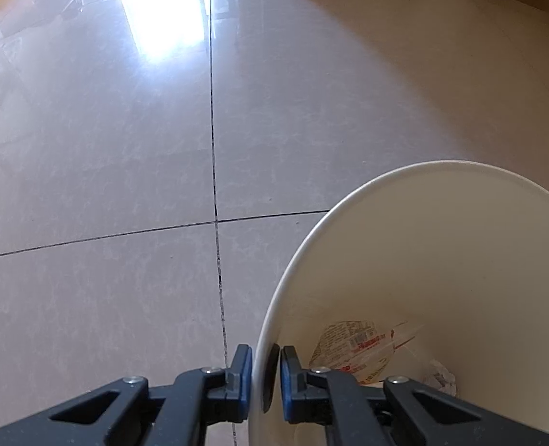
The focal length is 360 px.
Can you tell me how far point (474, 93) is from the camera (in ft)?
2.052

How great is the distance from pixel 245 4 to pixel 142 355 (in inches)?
31.00

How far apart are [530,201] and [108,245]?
0.481m

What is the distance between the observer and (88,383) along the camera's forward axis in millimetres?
373

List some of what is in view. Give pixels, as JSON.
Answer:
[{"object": "white waste bin", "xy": [487, 259]}, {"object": "printed wrapper", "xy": [358, 350]}]

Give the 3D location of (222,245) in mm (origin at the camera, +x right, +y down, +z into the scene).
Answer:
(-67, 29, 462)

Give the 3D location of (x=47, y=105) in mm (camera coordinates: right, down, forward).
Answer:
(-463, -261, 608)

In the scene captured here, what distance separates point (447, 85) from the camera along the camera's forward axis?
2.062ft

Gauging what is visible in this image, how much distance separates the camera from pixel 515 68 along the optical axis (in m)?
0.695

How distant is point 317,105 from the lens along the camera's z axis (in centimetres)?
58.2

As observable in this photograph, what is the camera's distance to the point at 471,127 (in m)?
0.578

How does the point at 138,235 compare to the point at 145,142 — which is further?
the point at 145,142

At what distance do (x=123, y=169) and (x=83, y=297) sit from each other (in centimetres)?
20.8

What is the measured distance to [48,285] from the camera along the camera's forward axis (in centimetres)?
43.3

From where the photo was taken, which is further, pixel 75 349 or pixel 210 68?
pixel 210 68

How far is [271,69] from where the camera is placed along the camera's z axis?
0.626 m

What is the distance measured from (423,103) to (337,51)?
20.1 cm

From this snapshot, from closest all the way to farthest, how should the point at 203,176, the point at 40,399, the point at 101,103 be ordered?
the point at 40,399
the point at 203,176
the point at 101,103
